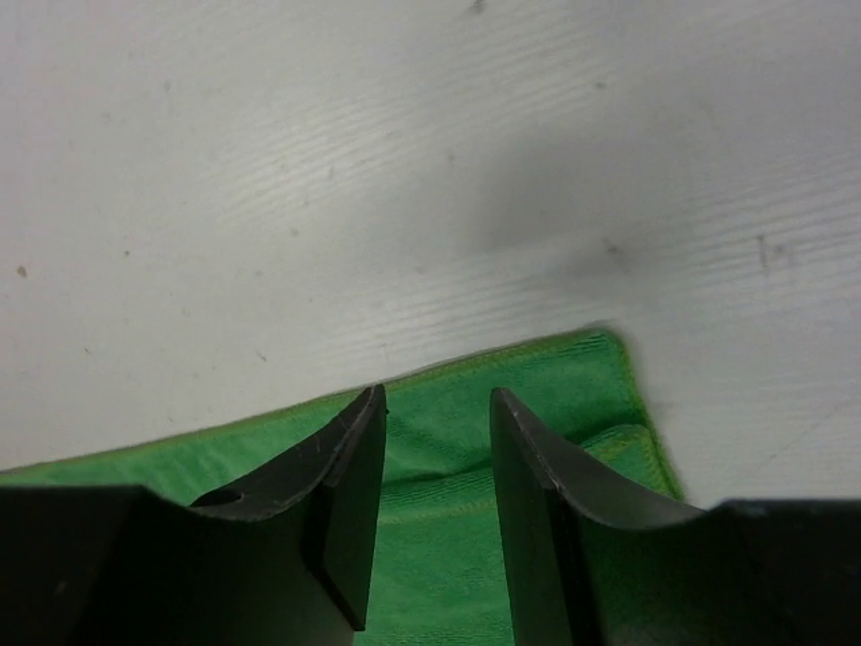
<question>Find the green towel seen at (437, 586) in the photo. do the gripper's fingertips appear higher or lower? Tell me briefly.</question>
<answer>In the photo, the gripper's fingertips appear higher than the green towel seen at (437, 586).</answer>
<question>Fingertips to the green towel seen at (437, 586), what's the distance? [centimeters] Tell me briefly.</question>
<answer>The gap is 17 cm.</answer>
